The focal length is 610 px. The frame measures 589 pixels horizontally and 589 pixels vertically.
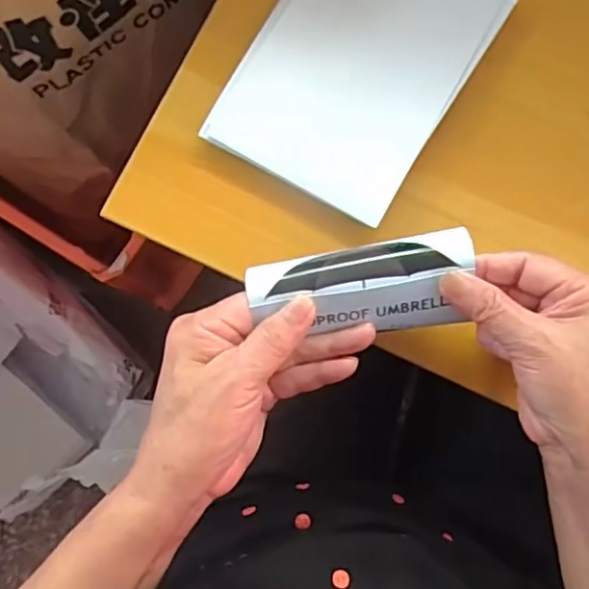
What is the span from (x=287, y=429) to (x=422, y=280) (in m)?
0.190

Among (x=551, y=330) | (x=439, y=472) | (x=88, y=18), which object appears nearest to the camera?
(x=551, y=330)

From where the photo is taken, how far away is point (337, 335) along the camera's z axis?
32.4cm

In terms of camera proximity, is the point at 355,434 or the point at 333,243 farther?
the point at 355,434

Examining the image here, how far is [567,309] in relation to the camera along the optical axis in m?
0.296

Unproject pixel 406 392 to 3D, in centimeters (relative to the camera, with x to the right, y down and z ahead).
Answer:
(8.4, 7.3, 45.5)

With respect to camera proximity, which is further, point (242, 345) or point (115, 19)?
point (115, 19)

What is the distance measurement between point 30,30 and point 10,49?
0.080 feet

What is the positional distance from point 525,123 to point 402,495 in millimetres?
266

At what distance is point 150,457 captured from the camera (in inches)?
11.70

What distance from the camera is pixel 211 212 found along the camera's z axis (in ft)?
1.274

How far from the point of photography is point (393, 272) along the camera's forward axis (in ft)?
1.037

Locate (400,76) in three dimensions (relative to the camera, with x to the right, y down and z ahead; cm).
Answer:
(6.8, -13.9, 38.3)

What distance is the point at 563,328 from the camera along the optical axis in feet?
0.950

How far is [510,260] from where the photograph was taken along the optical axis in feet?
1.012

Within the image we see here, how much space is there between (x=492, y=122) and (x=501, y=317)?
152mm

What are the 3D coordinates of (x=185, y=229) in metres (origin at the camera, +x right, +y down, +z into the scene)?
(-0.068, -0.041, 0.386)

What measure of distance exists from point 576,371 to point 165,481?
0.650 ft

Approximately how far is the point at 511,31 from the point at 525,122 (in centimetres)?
6.2

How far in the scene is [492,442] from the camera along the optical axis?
1.426 feet

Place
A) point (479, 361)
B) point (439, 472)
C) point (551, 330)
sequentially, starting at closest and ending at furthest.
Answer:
point (551, 330), point (479, 361), point (439, 472)

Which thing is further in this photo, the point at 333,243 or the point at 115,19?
the point at 115,19

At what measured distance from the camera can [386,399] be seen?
1.496 feet
